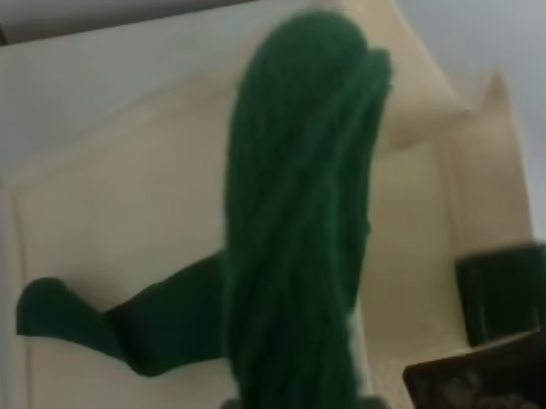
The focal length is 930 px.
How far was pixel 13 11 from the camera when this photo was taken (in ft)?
1.673

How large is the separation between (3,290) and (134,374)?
74 mm

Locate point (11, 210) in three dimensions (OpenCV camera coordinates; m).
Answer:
(-0.129, 0.003, 0.463)

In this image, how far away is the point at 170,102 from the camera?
48.5 centimetres

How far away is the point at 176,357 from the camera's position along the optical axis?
1.390ft

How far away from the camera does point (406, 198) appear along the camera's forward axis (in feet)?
1.463

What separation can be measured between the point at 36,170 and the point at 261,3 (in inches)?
5.98

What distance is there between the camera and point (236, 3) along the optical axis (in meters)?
0.546

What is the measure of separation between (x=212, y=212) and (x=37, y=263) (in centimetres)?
8.9

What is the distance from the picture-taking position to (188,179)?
1.557ft

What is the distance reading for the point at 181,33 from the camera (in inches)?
19.73

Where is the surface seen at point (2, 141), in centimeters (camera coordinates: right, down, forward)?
(-13.5, -3.1, 47.1)

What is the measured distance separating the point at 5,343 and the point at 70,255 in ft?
0.174

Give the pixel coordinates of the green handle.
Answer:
(301, 249)

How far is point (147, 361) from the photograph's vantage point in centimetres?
43.0
